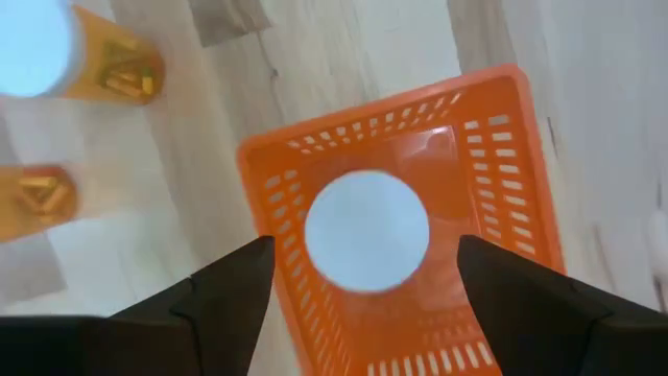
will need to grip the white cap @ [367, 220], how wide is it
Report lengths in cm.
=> Best guess: 4.3 cm.
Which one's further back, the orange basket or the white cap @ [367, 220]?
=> The more distant is the orange basket.
